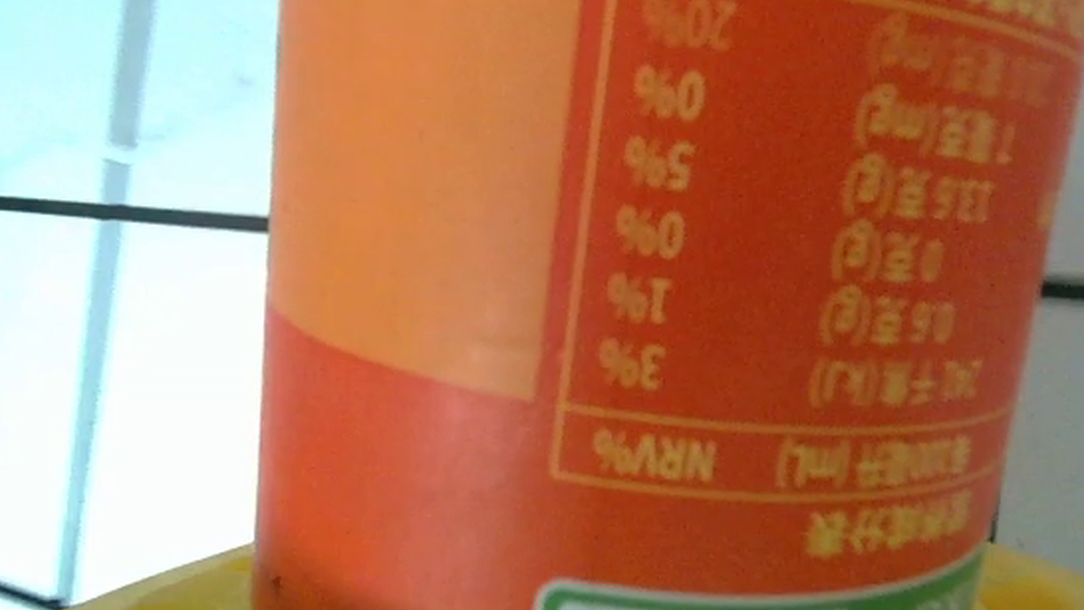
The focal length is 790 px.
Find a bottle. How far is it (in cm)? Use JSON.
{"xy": [677, 92], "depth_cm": 4.6}
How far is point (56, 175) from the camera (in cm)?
20.7
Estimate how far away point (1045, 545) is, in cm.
12.2
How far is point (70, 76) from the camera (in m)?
0.208
